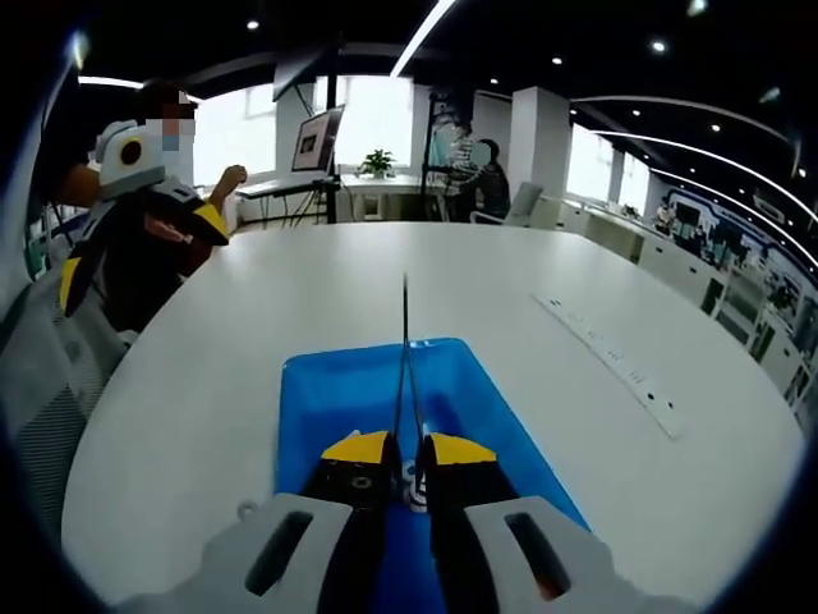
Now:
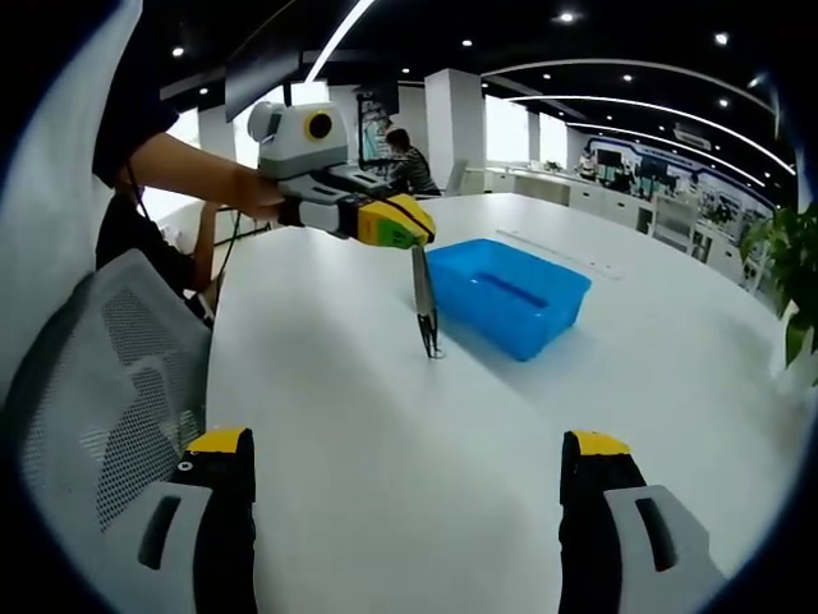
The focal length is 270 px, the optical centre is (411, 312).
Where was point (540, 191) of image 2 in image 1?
[612, 237]
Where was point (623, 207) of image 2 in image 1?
[694, 274]
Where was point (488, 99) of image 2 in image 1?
[576, 127]
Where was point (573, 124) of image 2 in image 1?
[656, 171]
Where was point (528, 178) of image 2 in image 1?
[603, 219]
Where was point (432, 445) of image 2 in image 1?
out of view
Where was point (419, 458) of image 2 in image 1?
out of view
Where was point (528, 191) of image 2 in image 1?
[599, 235]
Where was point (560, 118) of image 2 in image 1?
[644, 161]
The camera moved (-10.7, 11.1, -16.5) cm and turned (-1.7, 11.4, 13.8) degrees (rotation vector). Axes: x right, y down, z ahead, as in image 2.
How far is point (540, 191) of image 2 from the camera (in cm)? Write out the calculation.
In image 1: (612, 237)
Lens distortion: too large to triangulate
Depth ≈ 272.2 cm
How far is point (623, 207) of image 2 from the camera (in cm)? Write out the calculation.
In image 1: (694, 274)
Lens distortion: too large to triangulate
Depth ≈ 172.8 cm
